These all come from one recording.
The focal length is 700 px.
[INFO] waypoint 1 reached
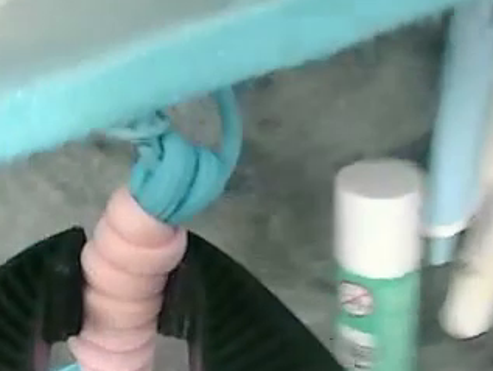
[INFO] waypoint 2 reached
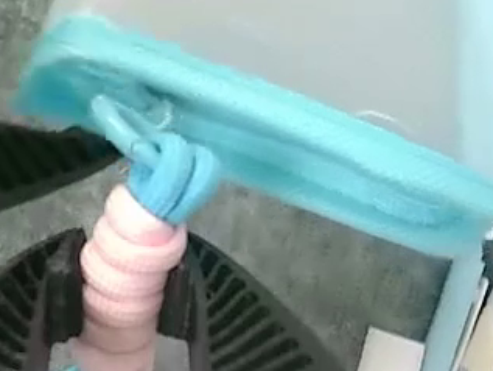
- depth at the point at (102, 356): 133 mm
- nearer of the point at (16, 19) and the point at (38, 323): The point at (38, 323)
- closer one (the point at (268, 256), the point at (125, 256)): The point at (125, 256)
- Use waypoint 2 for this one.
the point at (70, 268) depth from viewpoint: 120 mm
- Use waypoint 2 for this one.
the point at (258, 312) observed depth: 112 mm
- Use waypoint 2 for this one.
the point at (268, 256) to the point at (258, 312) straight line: 148 mm
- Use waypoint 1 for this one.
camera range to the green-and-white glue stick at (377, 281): 177 mm
